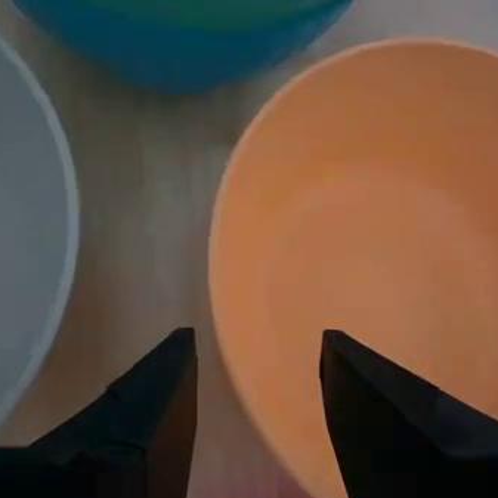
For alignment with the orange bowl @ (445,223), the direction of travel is right.
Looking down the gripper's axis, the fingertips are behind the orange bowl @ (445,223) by 11.8 cm.
